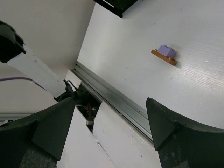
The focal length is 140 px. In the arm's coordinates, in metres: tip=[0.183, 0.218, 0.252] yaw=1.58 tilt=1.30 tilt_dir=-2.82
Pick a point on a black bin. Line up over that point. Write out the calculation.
Black bin: at (117, 5)
Spot straight below the gripper: (194, 112)
Offset right in the picture: about -0.171 m
Offset up in the picture: about 0.377 m
Picture right, in the arm's axes = (cos(yaw), sin(yaw)) = (cos(1.58), sin(1.58)) = (-0.009, 1.000)
Picture up, in the arm's axes = (-sin(yaw), cos(yaw)) = (-1.000, -0.009)
Move = offset right * picture right + offset up * picture up = -0.171 * (-0.009, 1.000) + 0.377 * (-1.000, -0.009) = (-0.375, -0.174) m
Target = tip + move = (0.183, 0.218) + (-0.375, -0.174) = (-0.192, 0.044) m
Length of the move = sqrt((-0.375)^2 + (-0.174)^2) = 0.413 m
Lined up before moving (within 0.02 m)? 0.413 >= 0.02, so no
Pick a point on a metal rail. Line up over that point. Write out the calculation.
Metal rail: at (115, 96)
Spot straight below the gripper: (194, 112)
Offset right in the picture: about -0.252 m
Offset up in the picture: about 0.070 m
Picture right, in the arm's axes = (cos(yaw), sin(yaw)) = (cos(1.58), sin(1.58)) = (-0.009, 1.000)
Picture up, in the arm's axes = (-sin(yaw), cos(yaw)) = (-1.000, -0.009)
Move = offset right * picture right + offset up * picture up = -0.252 * (-0.009, 1.000) + 0.070 * (-1.000, -0.009) = (-0.068, -0.253) m
Target = tip + move = (0.183, 0.218) + (-0.068, -0.253) = (0.115, -0.035) m
Length of the move = sqrt((-0.068)^2 + (-0.253)^2) = 0.262 m
Lined up before moving (within 0.02 m)? 0.262 >= 0.02, so no
